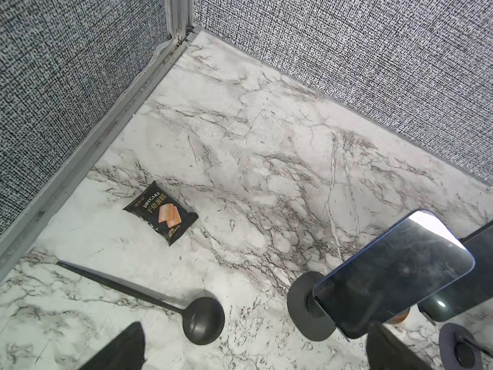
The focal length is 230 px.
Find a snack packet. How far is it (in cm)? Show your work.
Location: (154, 206)
Opposite edges: (139, 195), (184, 231)
Apparent span = √((184 - 139)² + (231 - 195)²) = 58 px
True span ≈ 7.3 cm
Distance from the camera = focal length × true span / apparent span = 230 × 7.3 / 58 = 28.9 cm
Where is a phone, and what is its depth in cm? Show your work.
Location: (415, 259)
Opposite edges: (333, 321), (451, 233)
Apparent span = √((451 - 333)² + (321 - 233)²) = 147 px
True span ≈ 14.1 cm
Distance from the camera = focal length × true span / apparent span = 230 × 14.1 / 147 = 22.1 cm
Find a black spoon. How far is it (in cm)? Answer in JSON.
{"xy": [203, 315], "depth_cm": 25.9}
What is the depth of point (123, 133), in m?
0.330
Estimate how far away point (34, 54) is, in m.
0.254
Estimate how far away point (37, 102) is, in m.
0.276
